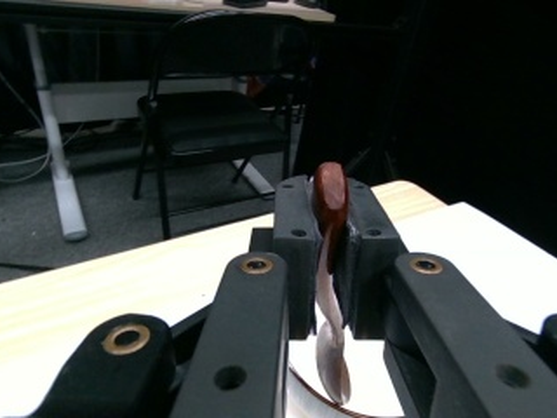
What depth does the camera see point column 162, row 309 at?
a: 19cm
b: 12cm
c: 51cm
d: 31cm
d
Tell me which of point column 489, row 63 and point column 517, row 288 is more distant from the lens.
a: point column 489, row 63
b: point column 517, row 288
a
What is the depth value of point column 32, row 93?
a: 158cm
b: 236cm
a
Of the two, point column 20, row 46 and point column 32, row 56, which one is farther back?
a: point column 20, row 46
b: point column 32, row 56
a
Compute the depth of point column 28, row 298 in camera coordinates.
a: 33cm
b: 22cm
a
